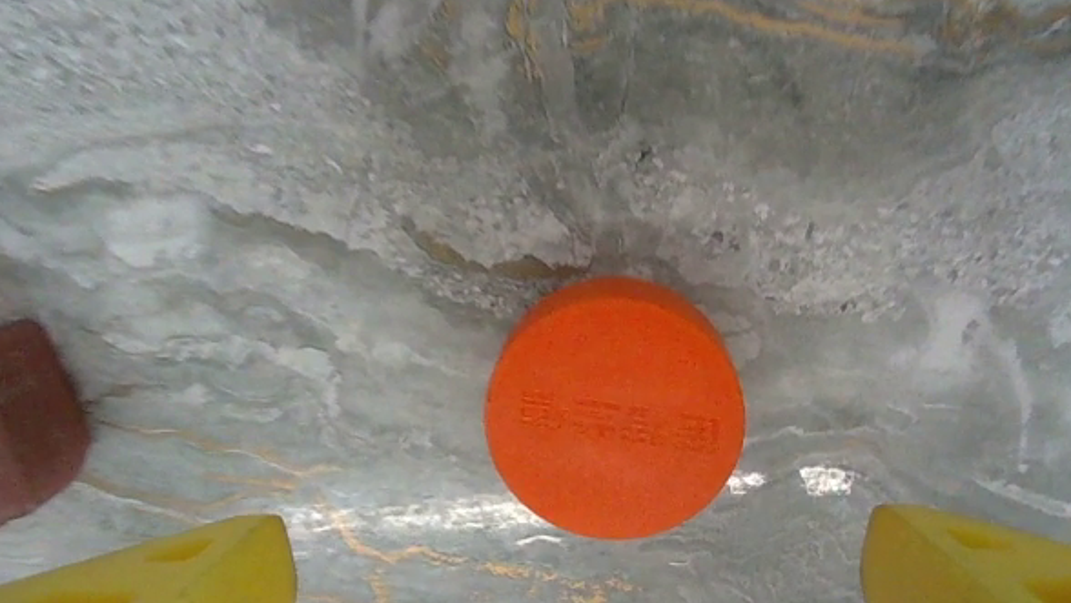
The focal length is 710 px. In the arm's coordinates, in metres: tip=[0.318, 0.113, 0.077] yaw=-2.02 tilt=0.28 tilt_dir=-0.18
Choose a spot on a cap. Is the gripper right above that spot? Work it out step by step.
Cap: at (614, 416)
Where the gripper would land: (594, 421)
Error right in the image ≈ 0.004 m
Error up in the image ≈ 0.001 m
Image right, in the arm's axes = (cos(yaw), sin(yaw)) = (cos(-2.02), sin(-2.02)) = (-0.434, -0.901)
Image up, in the arm's axes = (-sin(yaw), cos(yaw)) = (0.901, -0.434)
Move = error right * image right + error up * image up = 0.004 * (-0.434, -0.901) + 0.001 * (0.901, -0.434) = (-0.001, -0.004) m
New position = tip + move = (0.318, 0.113) + (-0.001, -0.004) = (0.317, 0.109) m
Length of the move = sqrt((-0.001)^2 + (-0.004)^2) = 0.004 m
Lined up (within 0.02 m)? 0.004 < 0.02, so yes
